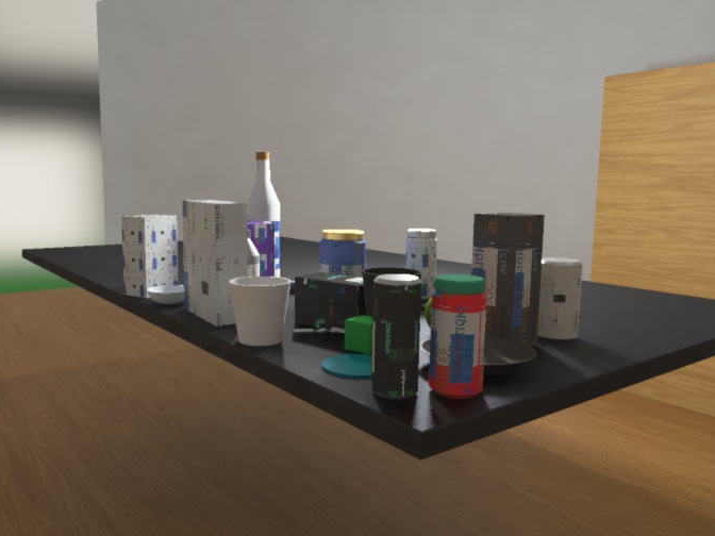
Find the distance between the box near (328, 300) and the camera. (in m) The distance between the lens and the box near (328, 300) is 1.004 m.
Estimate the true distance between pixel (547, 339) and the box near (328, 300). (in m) The distance from pixel (547, 339) to the box near (328, 300) is 0.344 m.
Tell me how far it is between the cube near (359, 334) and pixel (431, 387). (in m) The segment joining the cube near (359, 334) and pixel (431, 387) has a length of 0.186 m.
